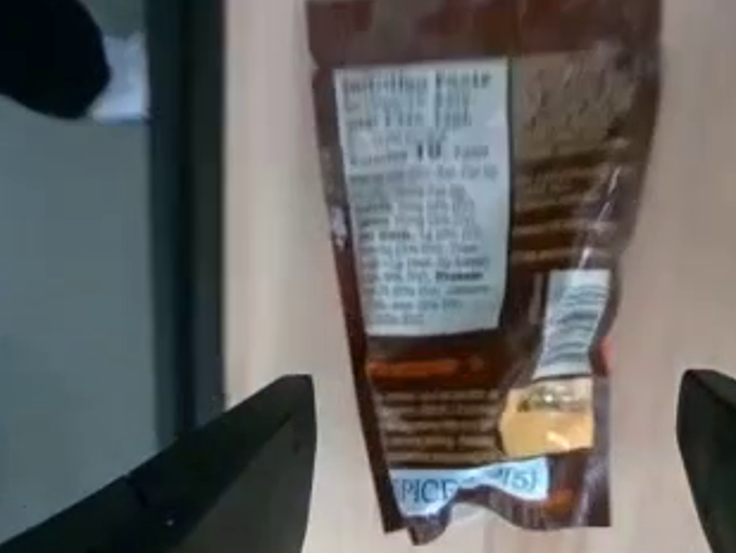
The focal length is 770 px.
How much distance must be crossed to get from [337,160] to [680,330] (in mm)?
88

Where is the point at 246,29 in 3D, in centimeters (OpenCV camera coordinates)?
(-2.8, -5.8, 18.7)

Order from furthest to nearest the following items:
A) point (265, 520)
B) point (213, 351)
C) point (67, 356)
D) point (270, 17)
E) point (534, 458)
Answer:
point (67, 356), point (213, 351), point (270, 17), point (534, 458), point (265, 520)

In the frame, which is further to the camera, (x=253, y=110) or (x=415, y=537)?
(x=253, y=110)

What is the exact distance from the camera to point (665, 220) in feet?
0.556

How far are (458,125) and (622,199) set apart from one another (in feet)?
0.129

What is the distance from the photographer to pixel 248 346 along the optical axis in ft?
0.664

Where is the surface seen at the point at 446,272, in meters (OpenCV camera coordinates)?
(0.018, -0.001, 0.168)

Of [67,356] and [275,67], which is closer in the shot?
[275,67]

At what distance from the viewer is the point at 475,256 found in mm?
166

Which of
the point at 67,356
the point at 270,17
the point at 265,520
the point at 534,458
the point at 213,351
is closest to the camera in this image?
the point at 265,520

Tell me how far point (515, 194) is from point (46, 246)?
0.870 meters

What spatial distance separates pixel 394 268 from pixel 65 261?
0.838 meters

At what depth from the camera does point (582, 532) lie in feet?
0.620

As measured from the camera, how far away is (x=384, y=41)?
0.176 meters

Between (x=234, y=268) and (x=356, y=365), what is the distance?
44 millimetres

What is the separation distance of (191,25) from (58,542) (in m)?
0.150

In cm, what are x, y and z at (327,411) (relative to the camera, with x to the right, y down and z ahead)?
(-1.0, 3.4, 20.0)

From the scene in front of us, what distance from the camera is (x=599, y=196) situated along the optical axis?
0.160 m

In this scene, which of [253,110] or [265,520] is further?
[253,110]

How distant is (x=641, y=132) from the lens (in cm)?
16.4

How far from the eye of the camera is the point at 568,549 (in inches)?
7.52

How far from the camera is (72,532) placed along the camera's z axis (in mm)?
67
